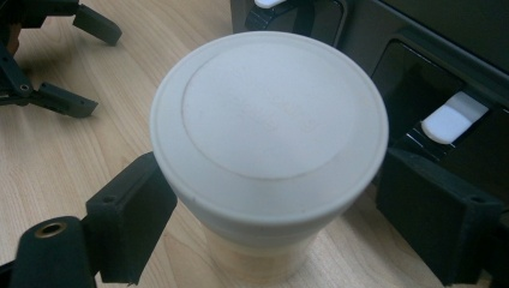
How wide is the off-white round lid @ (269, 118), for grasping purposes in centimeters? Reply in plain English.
I'd estimate 6.4 cm.
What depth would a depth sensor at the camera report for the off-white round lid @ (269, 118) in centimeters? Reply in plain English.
Around 7.2 cm.
